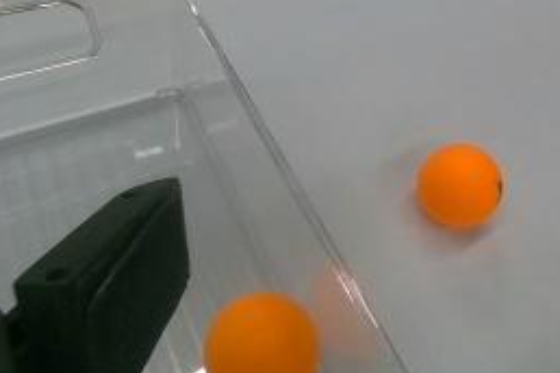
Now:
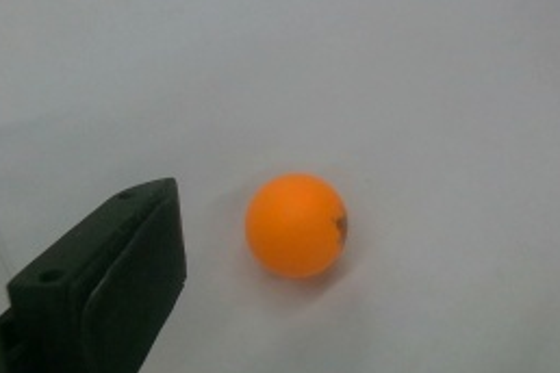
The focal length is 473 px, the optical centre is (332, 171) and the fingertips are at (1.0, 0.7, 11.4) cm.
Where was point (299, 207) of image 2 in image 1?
[467, 169]
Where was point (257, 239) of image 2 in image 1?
[426, 194]
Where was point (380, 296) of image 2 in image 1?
[516, 254]
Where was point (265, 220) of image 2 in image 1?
[439, 176]
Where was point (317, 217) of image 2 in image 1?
[481, 179]
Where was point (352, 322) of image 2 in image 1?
[494, 271]
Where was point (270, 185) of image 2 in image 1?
[441, 151]
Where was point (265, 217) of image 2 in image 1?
[439, 175]
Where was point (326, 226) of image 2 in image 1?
[487, 187]
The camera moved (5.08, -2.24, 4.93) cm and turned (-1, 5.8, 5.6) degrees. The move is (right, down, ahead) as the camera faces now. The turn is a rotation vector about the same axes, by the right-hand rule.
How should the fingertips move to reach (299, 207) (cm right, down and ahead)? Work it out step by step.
In image 1: (467, 169)
Lens distortion: small
Corrected for the turn = (467, 169) rotated by (1, -5.8, -5.6) degrees = (415, 150)
Disparity in x = 415 - 299 = 116 px
Pixels from centre = 415 - 332 = 83 px
Depth = (focal length * move right - pixels from centre * move ahead) / disparity = (473 * 5.08 - 83 * 4.93) / 116 = (2402.84 - 409.19) / 116 = 1993.65 / 116 = 17.2 cm
Right of the camera = (x - centre x) * depth / focal length = (299 - 332) * 17.2 / 473 = -1.2 cm
Down from the camera = (y - centre y) * depth / focal length = (207 - 171) * 17.2 / 473 = 1.3 cm
From the fingertips = (right, down, depth) - fingertips = (-1.2, 1.3, 17.2) - (1.0, 0.7, 11.4) = (-2.2, 0.6, 5.8) cm
Is that point where the fingertips would close? no
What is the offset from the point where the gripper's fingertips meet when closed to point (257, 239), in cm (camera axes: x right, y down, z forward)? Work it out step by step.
In image 1: (426, 194)
Lens distortion: small
Corrected for the turn = (426, 194) rotated by (1, -5.8, -5.6) degrees = (378, 179)
Disparity in x = 378 - 257 = 121 px
Pixels from centre = 378 - 332 = 46 px
Depth = (focal length * move right - pixels from centre * move ahead) / disparity = (473 * 5.08 - 46 * 4.93) / 121 = (2402.84 - 226.78) / 121 = 2176.06 / 121 = 18.0 cm
Right of the camera = (x - centre x) * depth / focal length = (257 - 332) * 18.0 / 473 = -2.9 cm
Down from the camera = (y - centre y) * depth / focal length = (239 - 171) * 18.0 / 473 = 2.6 cm
From the fingertips = (right, down, depth) - fingertips = (-2.9, 2.6, 18.0) - (1.0, 0.7, 11.4) = (-3.9, 1.9, 6.6) cm
Is that point where the fingertips would close? no
